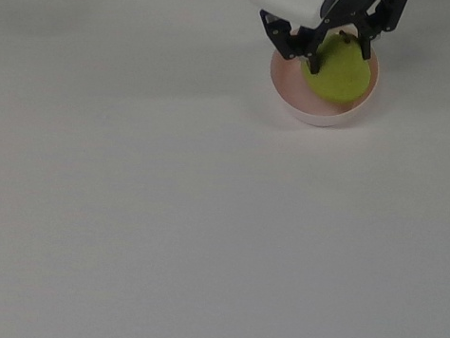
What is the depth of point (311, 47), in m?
0.824
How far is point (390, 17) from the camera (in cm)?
81.9
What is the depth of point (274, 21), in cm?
77.9
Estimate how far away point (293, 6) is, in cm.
66.1
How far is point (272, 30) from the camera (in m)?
0.778
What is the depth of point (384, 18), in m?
0.825
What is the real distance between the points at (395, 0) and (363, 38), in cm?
6.7
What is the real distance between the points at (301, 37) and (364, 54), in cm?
7.3
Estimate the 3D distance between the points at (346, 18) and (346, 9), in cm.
5.8
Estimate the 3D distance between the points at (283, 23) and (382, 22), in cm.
10.5
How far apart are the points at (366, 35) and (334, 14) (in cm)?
9.7
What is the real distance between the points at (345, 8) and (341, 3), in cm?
0.9
